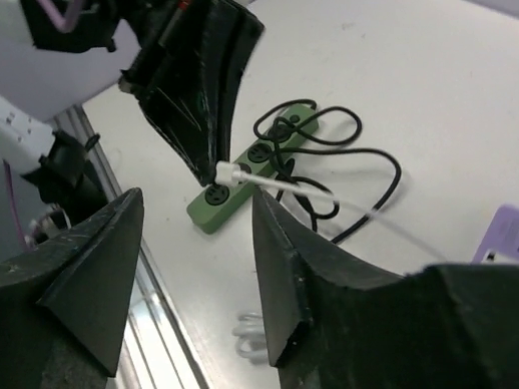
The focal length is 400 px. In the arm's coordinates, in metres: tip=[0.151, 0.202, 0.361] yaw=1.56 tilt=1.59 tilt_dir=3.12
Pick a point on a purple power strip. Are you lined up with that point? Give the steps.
Purple power strip: pixel (501, 246)
Going straight down, the gripper lands at: (320, 379)
Gap right in the picture ≈ 0.207 m
Gap up in the picture ≈ 0.105 m
Picture right, in the arm's axes = (cos(yaw), sin(yaw)) = (cos(1.56), sin(1.56)) = (0.011, 1.000)
Picture up, in the arm's axes = (-sin(yaw), cos(yaw)) = (-1.000, 0.011)
Move = gap right × picture right + gap up × picture up = 0.207 × (0.011, 1.000) + 0.105 × (-1.000, 0.011) = (-0.103, 0.208) m
Target = tip + move = (0.151, 0.202) + (-0.103, 0.208) = (0.048, 0.410) m
Length of the move = √((-0.103)² + 0.208²) = 0.232 m
Lined up (within 0.02 m)? 0.232 ≥ 0.02, so no
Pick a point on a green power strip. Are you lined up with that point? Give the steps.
Green power strip: pixel (216, 204)
Going straight down, the gripper lands at: (320, 379)
Gap right in the picture ≈ -0.102 m
Gap up in the picture ≈ 0.219 m
Picture right, in the arm's axes = (cos(yaw), sin(yaw)) = (cos(1.56), sin(1.56)) = (0.011, 1.000)
Picture up, in the arm's axes = (-sin(yaw), cos(yaw)) = (-1.000, 0.011)
Move = gap right × picture right + gap up × picture up = -0.102 × (0.011, 1.000) + 0.219 × (-1.000, 0.011) = (-0.220, -0.100) m
Target = tip + move = (0.151, 0.202) + (-0.220, -0.100) = (-0.069, 0.102) m
Length of the move = √((-0.220)² + (-0.100)²) = 0.242 m
Lined up (within 0.02 m)? 0.242 ≥ 0.02, so no
